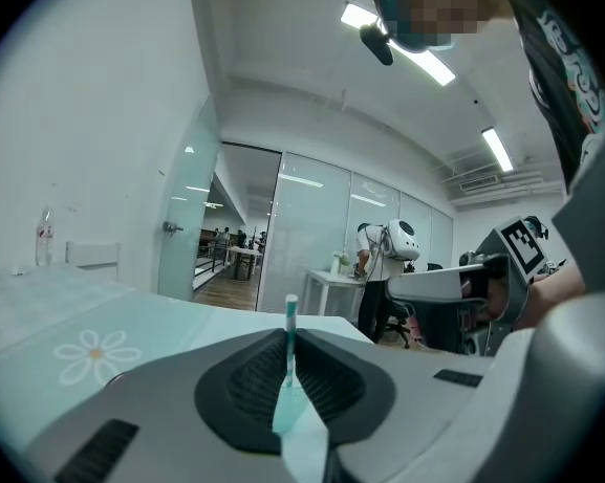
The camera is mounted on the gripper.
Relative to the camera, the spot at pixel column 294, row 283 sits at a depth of 6.6 feet.
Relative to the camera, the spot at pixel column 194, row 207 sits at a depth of 4.8 feet.
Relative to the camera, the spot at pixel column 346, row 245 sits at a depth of 7.4 feet.
